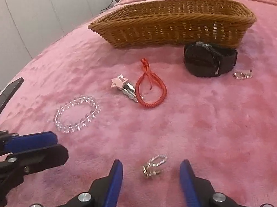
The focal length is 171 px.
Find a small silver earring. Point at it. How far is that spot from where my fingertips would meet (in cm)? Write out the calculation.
Where the fingertips would meet: pixel (153, 171), depth ~ 12.9 cm
Small silver earring: pixel (154, 165), depth ~ 12.9 cm
Forward = object depth - fingertip depth = 12.9 - 12.9 = 0.0 cm
Right of the fingertips ~ 0.0 cm
Down from the fingertips ~ -0.5 cm
Total distance = sqrt(forward**2 + right**2 + down**2) = sqrt(0.0**2 + 0.0**2 + (-0.5)**2) = 0.5 cm
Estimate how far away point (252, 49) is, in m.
0.222
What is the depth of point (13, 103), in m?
0.265
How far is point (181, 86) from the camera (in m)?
0.186
